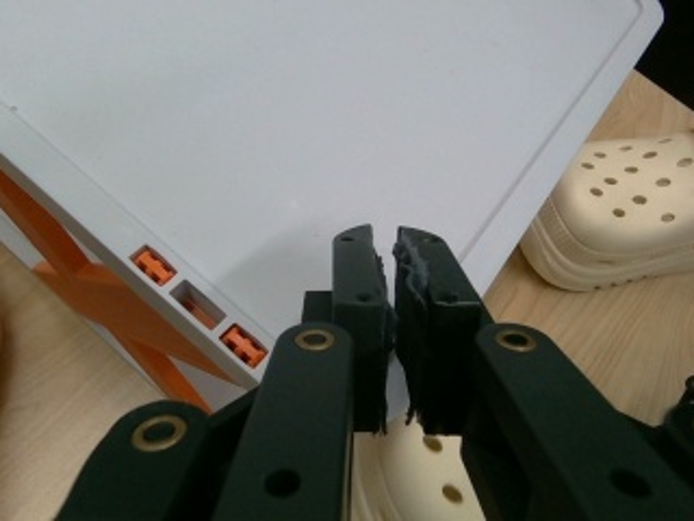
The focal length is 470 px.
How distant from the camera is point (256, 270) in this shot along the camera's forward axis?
0.325ft

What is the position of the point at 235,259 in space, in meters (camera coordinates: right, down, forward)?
(-0.023, 0.000, 0.099)

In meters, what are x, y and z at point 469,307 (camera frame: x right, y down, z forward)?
(0.020, 0.008, 0.076)

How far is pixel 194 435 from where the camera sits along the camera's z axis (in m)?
0.056

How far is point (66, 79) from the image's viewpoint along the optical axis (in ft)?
0.346

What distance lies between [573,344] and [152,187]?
0.307 meters

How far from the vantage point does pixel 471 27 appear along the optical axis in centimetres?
17.4

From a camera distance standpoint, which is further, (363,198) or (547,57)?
(547,57)

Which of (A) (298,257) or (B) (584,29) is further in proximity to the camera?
(B) (584,29)

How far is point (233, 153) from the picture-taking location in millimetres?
112

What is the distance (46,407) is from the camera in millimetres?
232

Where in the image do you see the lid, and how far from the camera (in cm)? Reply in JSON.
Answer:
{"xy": [313, 111], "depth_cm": 13.9}

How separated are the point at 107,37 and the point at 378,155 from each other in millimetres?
77

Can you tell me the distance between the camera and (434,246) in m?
0.093

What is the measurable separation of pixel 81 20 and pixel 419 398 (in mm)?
121

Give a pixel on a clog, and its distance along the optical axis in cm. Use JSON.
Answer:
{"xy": [662, 207], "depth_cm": 30.6}

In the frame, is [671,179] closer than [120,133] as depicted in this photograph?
No

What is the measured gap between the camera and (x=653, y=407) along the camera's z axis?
31.6cm

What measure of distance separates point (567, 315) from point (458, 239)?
25.1 centimetres
